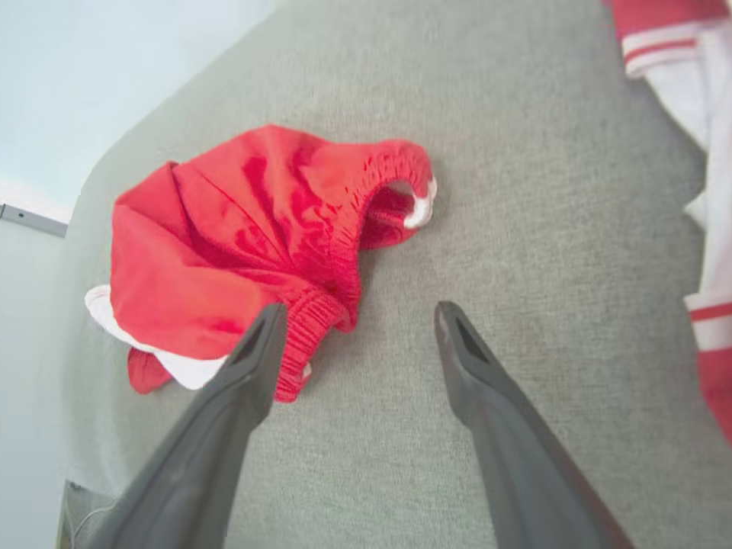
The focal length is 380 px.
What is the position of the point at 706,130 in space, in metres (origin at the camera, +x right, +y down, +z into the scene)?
(0.100, -0.042, 0.105)

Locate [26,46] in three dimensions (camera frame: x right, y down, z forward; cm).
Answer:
(-56.2, -37.8, 59.5)

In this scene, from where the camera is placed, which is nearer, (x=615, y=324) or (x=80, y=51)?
(x=615, y=324)

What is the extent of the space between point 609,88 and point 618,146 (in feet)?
0.070

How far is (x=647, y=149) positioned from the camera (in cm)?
11.3

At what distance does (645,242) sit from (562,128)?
4.9cm

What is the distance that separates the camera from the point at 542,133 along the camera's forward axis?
0.136m

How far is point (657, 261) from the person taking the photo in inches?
4.25

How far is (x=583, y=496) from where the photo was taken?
5.5 cm

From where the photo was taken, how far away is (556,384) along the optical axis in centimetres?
12.1

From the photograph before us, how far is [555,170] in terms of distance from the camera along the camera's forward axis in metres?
0.131

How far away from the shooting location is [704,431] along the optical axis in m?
0.096

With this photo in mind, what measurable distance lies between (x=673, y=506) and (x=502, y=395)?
71 millimetres

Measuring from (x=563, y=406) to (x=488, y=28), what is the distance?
0.151m

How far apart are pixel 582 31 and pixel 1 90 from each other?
38.69 inches

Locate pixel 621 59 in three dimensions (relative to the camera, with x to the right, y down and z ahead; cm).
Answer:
(8.7, -7.3, 12.2)

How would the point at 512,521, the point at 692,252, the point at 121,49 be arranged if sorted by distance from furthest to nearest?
the point at 121,49 → the point at 692,252 → the point at 512,521

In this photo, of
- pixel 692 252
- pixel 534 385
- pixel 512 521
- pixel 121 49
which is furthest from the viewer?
pixel 121 49

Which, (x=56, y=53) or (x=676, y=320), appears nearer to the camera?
(x=676, y=320)

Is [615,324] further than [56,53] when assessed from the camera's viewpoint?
No

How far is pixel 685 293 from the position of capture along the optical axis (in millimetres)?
103

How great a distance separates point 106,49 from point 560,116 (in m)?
0.754

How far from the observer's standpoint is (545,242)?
0.428ft
